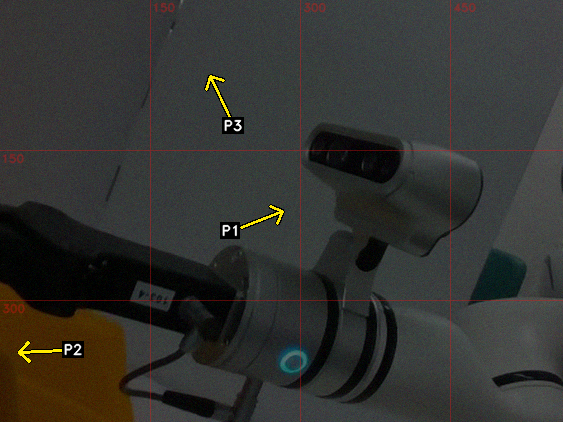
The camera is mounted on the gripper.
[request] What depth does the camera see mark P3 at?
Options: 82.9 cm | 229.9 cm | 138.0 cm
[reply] 82.9 cm
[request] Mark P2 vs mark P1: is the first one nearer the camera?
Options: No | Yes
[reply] Yes
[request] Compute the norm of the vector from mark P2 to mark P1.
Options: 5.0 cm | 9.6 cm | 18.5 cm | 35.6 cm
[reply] 35.6 cm
